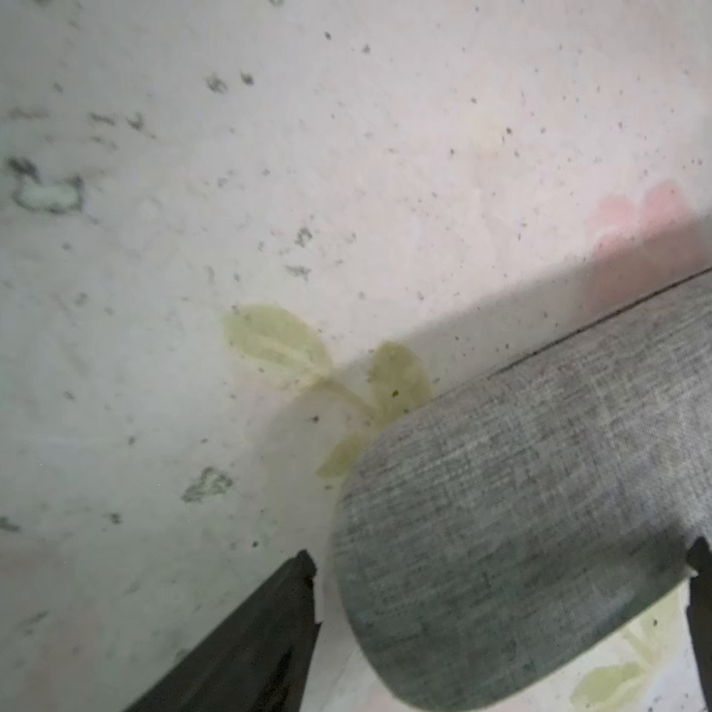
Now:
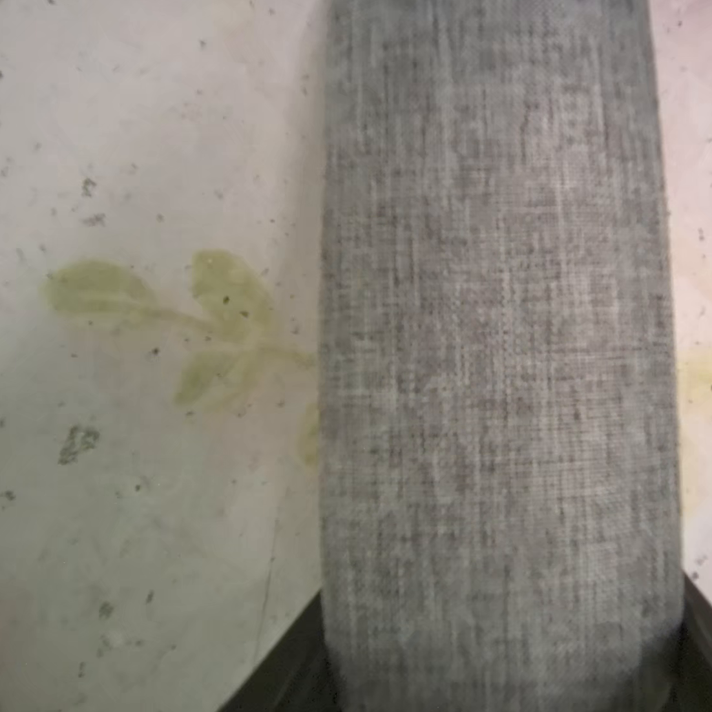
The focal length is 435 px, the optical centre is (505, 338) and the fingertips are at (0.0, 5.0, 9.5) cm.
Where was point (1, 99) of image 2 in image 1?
[243, 107]
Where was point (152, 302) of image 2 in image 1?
[327, 371]
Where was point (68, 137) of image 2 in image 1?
[299, 177]
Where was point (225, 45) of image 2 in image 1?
[470, 163]
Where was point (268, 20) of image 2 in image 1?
[511, 159]
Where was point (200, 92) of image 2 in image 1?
[435, 195]
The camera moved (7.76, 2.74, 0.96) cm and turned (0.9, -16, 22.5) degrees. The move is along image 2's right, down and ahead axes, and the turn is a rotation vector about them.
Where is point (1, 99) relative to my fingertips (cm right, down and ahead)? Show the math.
Same point in image 1: (243, 107)
Lens distortion: small
Without the rotation = (243, 107) rotated by (-0.9, 16, -22.5) degrees = (332, 225)
Disparity in x = 332 - 1 = 331 px
Pixels from centre = 332 - 505 = -173 px
Depth = (focal length × move right - pixels from centre × move ahead) / disparity = (435 × 7.76 - (-173) × 0.96) / 331 = (3375.6 - (-166.08)) / 331 = 3541.68 / 331 = 10.7 cm
Right of the camera ≈ -12.5 cm
Down from the camera ≈ -5.5 cm
From the fingertips = (right, down, depth) - fingertips = (-12.5, -5.5, 10.7) - (0.0, 5.0, 9.5) = (-12.5, -10.5, 1.2) cm
Is that point where the fingertips would close? no
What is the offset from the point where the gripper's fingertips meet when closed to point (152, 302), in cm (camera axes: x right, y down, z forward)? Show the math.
Same point in image 1: (327, 371)
Lens distortion: small
Without the rotation = (327, 371) rotated by (-0.9, 16, -22.5) degrees = (479, 414)
Disparity in x = 479 - 152 = 327 px
Pixels from centre = 479 - 505 = -26 px
Depth = (focal length × move right - pixels from centre × move ahead) / disparity = (435 × 7.76 - (-26) × 0.96) / 327 = (3375.6 - (-24.96)) / 327 = 3400.56 / 327 = 10.4 cm
Right of the camera = (x - centre x) × depth / focal length = (152 - 505) × 10.4 / 435 = -8.4 cm
Down from the camera = (y - centre y) × depth / focal length = (302 - 338) × 10.4 / 435 = -0.9 cm
From the fingertips = (right, down, depth) - fingertips = (-8.4, -0.9, 10.4) - (0.0, 5.0, 9.5) = (-8.4, -5.9, 0.9) cm
Is that point where the fingertips would close? no
